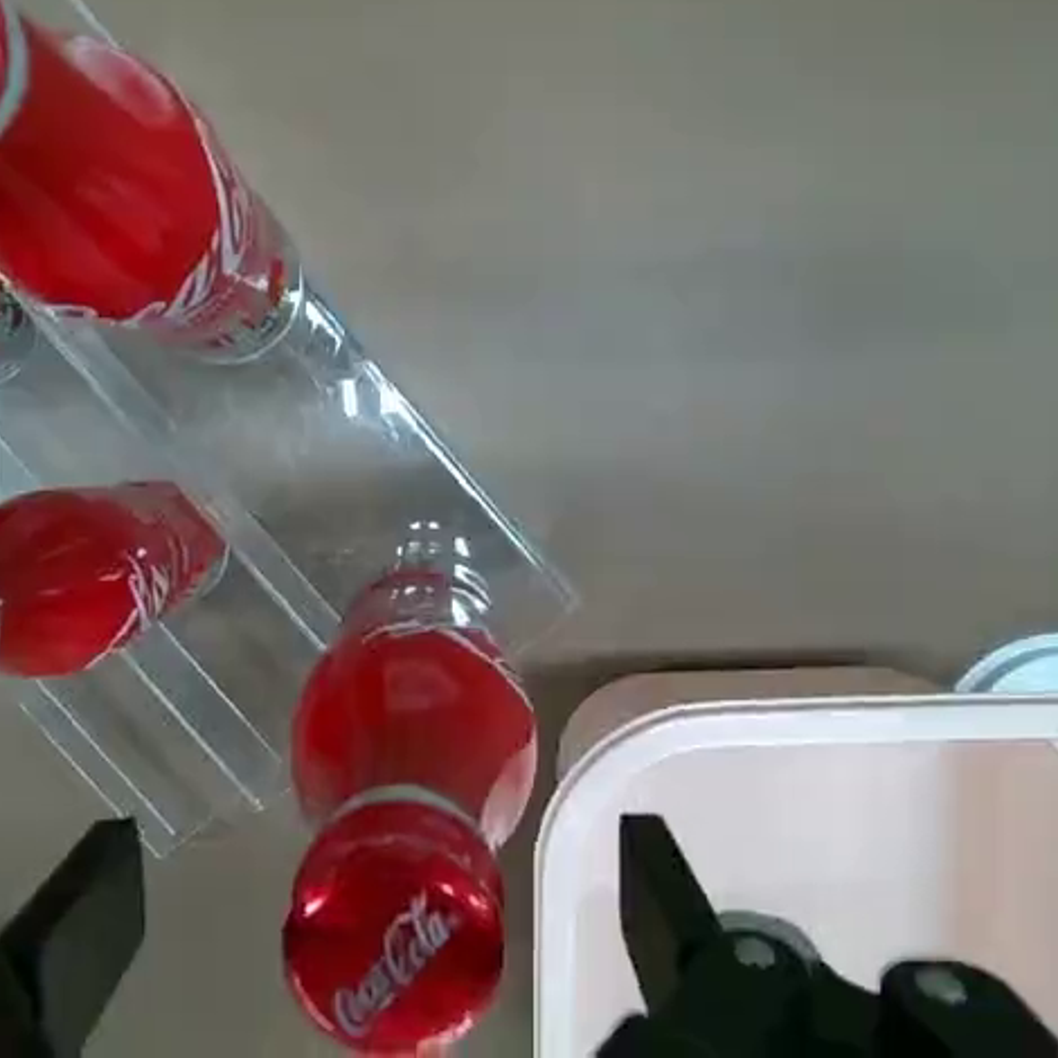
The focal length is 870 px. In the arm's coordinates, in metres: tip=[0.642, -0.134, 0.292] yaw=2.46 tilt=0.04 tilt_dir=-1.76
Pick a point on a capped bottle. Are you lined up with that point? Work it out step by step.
Capped bottle: pixel (413, 881)
Spot straight below the gripper: (387, 826)
Offset right in the picture: about 0.007 m
Offset up in the picture: about 0.013 m, ignoring height (the point only appears below the landing spot because of the viewpoint)
Picture right, in the arm's axes = (cos(yaw), sin(yaw)) = (cos(2.46), sin(2.46)) = (-0.777, 0.630)
Picture up, in the arm's axes = (-sin(yaw), cos(yaw)) = (-0.630, -0.777)
Move = offset right * picture right + offset up * picture up = 0.007 * (-0.777, 0.630) + 0.013 * (-0.630, -0.777) = (-0.014, -0.006) m
New position = tip + move = (0.642, -0.134) + (-0.014, -0.006) = (0.628, -0.140) m
Length of the move = sqrt((-0.014)^2 + (-0.006)^2) = 0.015 m
Lined up (within 0.02 m)? 0.015 < 0.02, so yes
